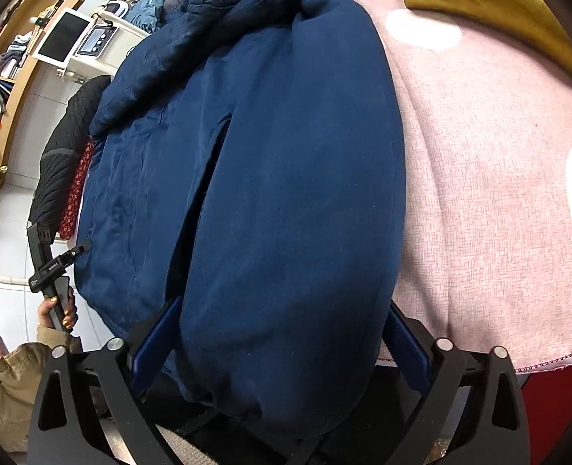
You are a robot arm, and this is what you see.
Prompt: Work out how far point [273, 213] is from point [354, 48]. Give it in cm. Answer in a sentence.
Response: The segment joining point [273, 213] and point [354, 48] has a length of 10.3 centimetres.

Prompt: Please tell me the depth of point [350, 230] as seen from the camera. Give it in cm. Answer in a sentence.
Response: From the viewpoint of this photo, point [350, 230] is 8.6 centimetres away.

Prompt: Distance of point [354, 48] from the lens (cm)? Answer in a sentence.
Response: Point [354, 48] has a depth from the camera of 9.4 centimetres.

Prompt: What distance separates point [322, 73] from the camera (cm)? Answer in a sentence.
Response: From the viewpoint of this photo, point [322, 73] is 10.3 centimetres away.

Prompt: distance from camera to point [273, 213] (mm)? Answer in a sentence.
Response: The range from the camera to point [273, 213] is 99 millimetres.

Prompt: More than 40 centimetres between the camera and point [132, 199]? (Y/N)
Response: N

